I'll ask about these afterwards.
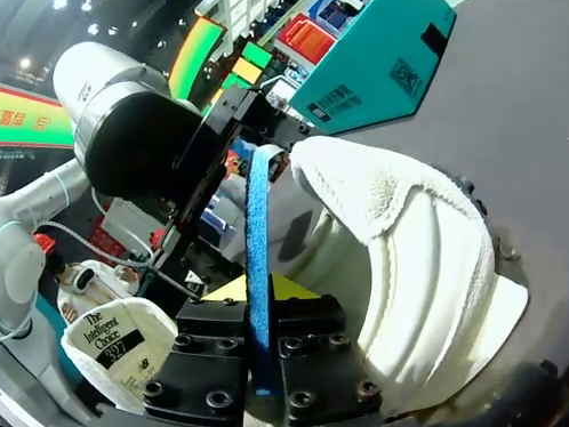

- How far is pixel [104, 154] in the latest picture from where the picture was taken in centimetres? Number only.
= 9.6
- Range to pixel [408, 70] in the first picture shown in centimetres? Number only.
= 25.9
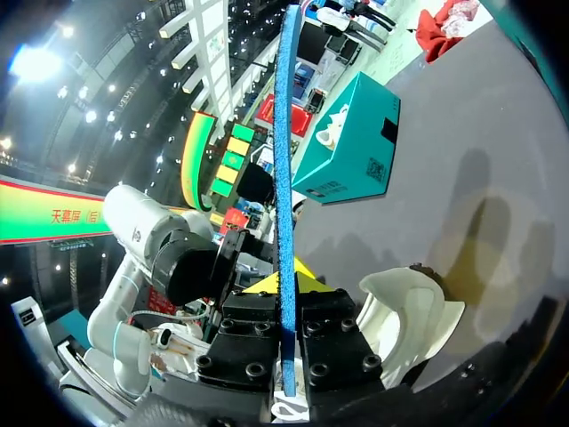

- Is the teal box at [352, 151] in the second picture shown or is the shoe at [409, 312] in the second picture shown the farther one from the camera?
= teal box
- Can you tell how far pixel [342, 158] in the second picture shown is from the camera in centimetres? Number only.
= 33.7
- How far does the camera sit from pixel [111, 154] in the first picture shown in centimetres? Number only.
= 9.9
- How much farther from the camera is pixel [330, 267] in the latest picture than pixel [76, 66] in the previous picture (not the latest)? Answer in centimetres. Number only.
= 31.2
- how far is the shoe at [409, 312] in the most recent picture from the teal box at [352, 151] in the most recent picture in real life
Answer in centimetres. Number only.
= 30.3
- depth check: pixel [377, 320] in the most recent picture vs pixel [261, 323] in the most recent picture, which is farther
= pixel [377, 320] in the most recent picture
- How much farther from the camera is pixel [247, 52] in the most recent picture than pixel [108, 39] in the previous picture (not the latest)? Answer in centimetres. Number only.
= 304.2
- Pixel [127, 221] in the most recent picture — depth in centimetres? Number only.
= 20.5
